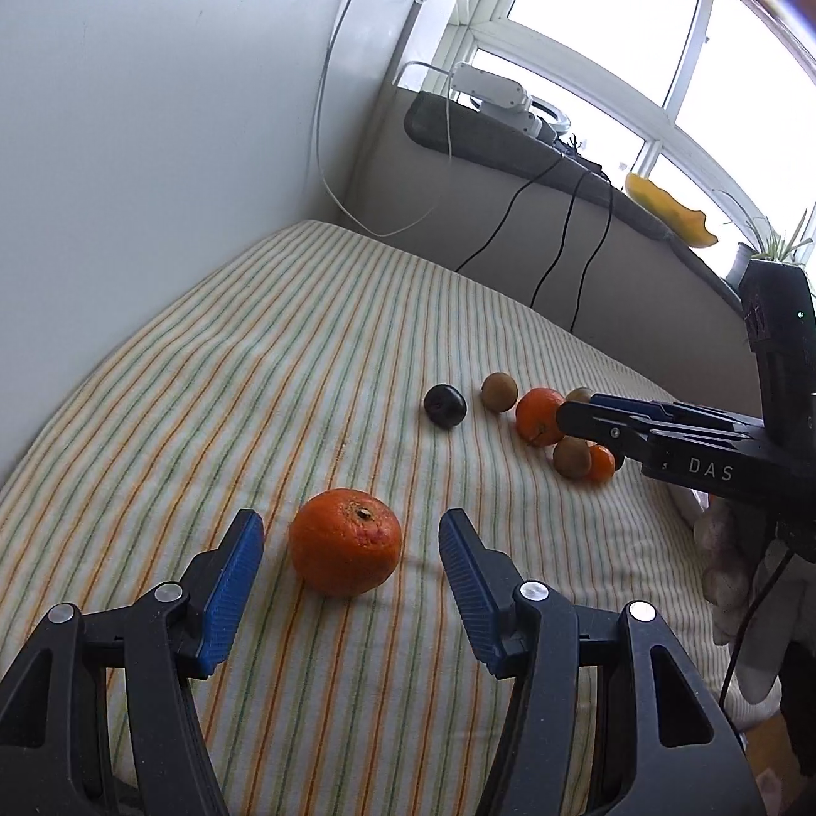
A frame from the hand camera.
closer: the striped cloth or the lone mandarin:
the lone mandarin
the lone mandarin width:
0.039 meters
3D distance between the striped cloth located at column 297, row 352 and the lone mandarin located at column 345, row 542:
0.136 meters
